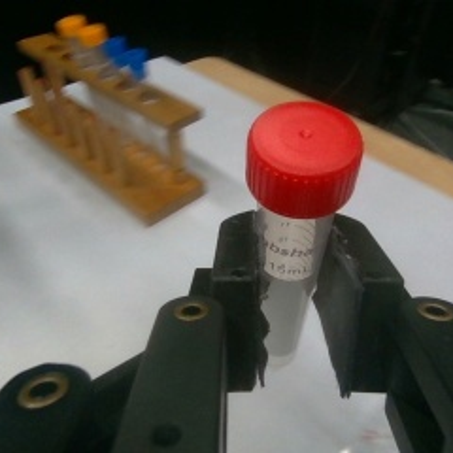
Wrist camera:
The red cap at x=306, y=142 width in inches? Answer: 0.7
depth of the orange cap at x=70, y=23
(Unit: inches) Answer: 13.7
